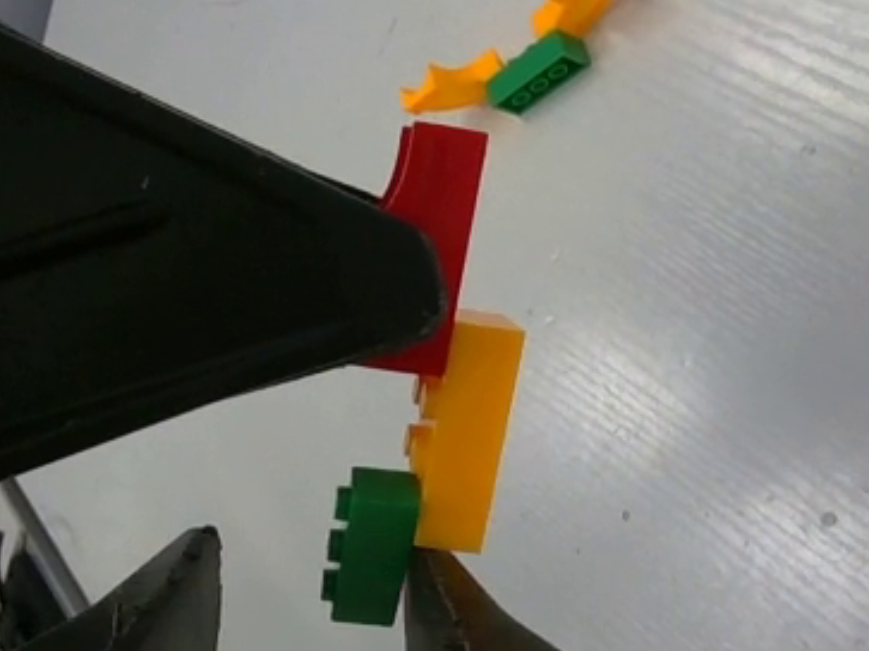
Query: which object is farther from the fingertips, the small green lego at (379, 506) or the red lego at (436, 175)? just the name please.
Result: red lego
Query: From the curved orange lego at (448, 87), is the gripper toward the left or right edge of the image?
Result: left
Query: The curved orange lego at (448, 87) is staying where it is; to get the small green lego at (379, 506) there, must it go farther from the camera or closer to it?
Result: farther
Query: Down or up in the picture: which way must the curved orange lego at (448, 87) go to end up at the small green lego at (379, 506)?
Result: down
